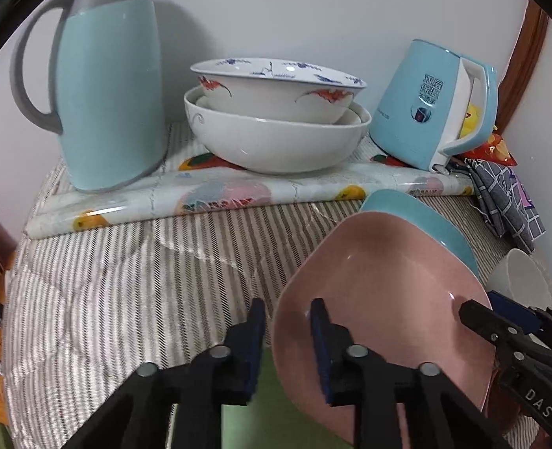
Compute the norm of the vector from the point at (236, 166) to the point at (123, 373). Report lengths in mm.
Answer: 207 millimetres.
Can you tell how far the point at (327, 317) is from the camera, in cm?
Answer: 9.5 centimetres.
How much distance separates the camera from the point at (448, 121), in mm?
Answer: 248 millimetres.
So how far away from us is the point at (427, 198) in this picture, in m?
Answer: 0.285 metres.
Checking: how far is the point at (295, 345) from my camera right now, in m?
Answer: 0.099 metres.
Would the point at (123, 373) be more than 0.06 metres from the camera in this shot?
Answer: Yep.
